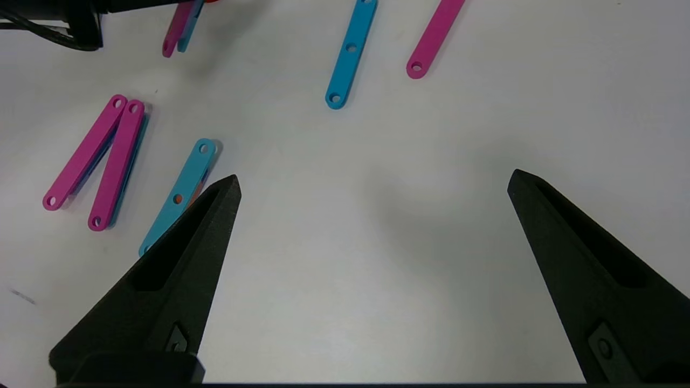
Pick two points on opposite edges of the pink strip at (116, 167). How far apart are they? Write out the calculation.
Physical size ~ 12.9 cm
Endpoints: (96, 230), (138, 100)
Size in pixels = sqrt((138 - 96)**2 + (230 - 100)**2) = 137 px
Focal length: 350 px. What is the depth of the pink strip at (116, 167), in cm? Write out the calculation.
Depth = focal length * physical size / size in pixels = 350 * 12.9 / 137 = 33.0 cm
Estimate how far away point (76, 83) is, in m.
0.368
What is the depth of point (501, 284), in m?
0.262
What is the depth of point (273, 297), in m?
0.289
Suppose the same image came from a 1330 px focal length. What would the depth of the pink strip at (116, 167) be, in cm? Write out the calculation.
Depth = focal length * physical size / size in pixels = 1330 * 12.9 / 137 = 125.2 cm
